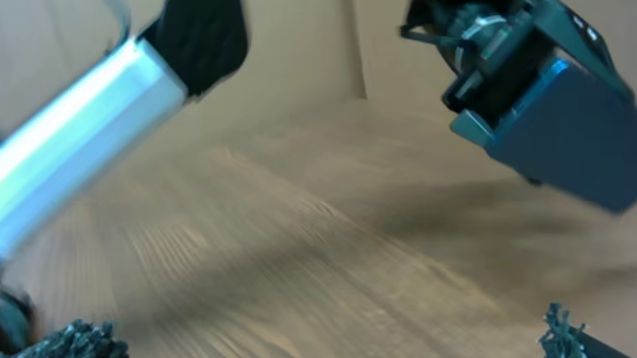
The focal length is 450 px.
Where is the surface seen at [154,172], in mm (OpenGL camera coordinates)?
(-319, 12, -888)

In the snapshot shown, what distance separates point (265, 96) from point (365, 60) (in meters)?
0.26

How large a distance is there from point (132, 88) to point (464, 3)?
0.28m

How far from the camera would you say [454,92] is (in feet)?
1.21

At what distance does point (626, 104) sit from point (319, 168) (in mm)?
504

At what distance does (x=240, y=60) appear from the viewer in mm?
336

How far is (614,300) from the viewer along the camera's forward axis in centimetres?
35.8

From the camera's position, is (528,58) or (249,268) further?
(249,268)

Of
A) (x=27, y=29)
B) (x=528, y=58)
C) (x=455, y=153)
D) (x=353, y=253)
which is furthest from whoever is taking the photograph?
(x=27, y=29)

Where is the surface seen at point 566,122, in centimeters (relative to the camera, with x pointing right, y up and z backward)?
(16.3, 3.7, -28.9)

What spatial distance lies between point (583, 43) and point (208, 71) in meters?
0.26

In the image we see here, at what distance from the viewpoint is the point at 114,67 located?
332 millimetres

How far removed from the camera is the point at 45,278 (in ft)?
1.86

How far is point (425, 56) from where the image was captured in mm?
908

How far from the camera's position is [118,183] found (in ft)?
2.83

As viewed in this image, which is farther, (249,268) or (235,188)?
(235,188)

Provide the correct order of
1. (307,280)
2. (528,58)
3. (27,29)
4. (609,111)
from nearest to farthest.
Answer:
(609,111) → (528,58) → (307,280) → (27,29)

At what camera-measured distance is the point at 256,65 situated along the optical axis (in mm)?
1047

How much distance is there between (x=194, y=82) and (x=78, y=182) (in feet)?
0.39

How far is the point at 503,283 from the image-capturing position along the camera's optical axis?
401 millimetres

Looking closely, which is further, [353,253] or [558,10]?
[353,253]

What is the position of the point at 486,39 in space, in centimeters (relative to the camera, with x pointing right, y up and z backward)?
(13.5, 11.2, -35.8)

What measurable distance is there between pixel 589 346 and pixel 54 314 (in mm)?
536
